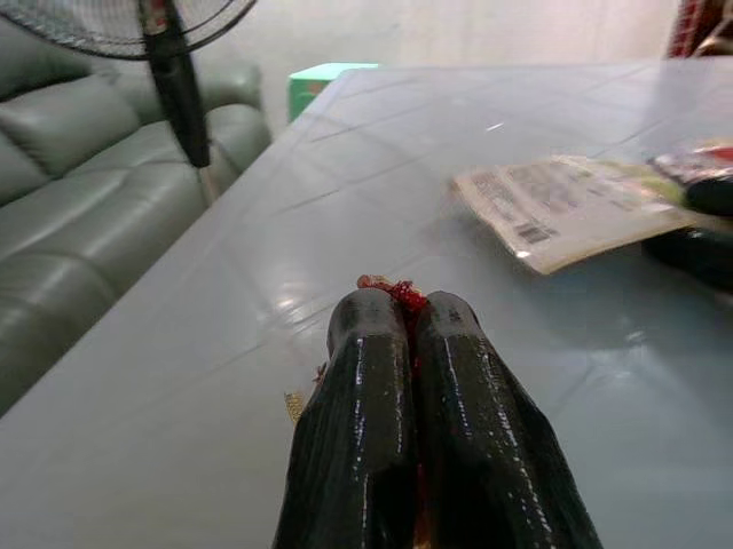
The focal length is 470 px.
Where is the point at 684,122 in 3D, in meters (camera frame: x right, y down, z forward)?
(0.274, -0.132, 0.402)

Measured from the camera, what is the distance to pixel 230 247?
263 millimetres

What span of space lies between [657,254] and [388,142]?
0.245m

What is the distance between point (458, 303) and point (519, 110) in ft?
1.407

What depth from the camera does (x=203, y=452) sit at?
0.486 feet

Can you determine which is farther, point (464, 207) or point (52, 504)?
point (464, 207)

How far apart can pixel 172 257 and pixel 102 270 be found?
0.773m

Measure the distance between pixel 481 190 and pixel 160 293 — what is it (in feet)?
0.609

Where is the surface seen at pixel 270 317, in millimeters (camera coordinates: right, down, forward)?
(-44, 19, 206)

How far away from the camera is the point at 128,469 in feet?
0.473

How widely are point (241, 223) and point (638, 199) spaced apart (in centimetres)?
22.1

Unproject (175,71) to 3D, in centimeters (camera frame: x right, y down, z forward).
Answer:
(-27.5, -28.7, 65.3)

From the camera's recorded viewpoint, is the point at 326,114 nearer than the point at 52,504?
No

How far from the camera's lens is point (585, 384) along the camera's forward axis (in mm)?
161

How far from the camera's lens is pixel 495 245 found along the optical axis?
0.244 m

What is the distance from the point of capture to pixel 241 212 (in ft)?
0.993

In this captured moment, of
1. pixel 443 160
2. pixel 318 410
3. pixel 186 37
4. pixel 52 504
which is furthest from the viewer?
pixel 186 37

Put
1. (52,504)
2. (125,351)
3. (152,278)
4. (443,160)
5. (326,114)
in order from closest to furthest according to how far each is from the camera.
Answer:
(52,504)
(125,351)
(152,278)
(443,160)
(326,114)

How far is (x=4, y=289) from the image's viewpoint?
0.825 meters

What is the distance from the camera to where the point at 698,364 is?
16.6 centimetres

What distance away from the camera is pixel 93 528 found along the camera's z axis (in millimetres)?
129

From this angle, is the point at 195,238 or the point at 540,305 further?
the point at 195,238

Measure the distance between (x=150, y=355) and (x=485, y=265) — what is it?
0.156 m
